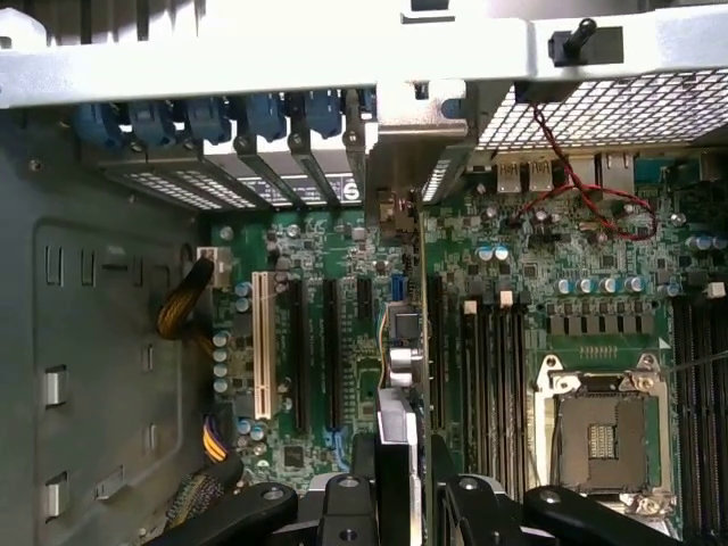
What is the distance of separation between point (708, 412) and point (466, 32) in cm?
26.0

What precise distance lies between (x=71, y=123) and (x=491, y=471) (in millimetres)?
267

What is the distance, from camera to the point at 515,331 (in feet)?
0.856

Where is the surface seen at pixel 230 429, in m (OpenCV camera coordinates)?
(-0.080, 0.091, 0.267)

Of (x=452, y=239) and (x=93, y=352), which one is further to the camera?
(x=452, y=239)

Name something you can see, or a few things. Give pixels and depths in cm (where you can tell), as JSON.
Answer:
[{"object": "open processor socket", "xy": [602, 432], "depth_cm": 26.0}, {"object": "gpu", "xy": [396, 374]}]

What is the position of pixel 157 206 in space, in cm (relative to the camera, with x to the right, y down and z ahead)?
(-10.6, -3.7, 23.0)

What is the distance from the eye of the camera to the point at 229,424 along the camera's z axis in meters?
0.267

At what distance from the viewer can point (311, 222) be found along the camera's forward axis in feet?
0.902

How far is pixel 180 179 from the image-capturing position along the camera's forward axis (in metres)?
0.195

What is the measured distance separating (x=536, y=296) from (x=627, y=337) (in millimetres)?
58

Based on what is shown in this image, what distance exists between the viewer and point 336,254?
10.76 inches

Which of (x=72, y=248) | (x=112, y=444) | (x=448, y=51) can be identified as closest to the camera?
(x=448, y=51)

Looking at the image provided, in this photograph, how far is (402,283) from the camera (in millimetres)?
264

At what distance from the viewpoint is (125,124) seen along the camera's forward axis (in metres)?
0.165

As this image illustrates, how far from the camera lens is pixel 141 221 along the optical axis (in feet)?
0.704

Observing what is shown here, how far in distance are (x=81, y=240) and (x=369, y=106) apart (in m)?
0.121

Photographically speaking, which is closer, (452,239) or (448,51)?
(448,51)
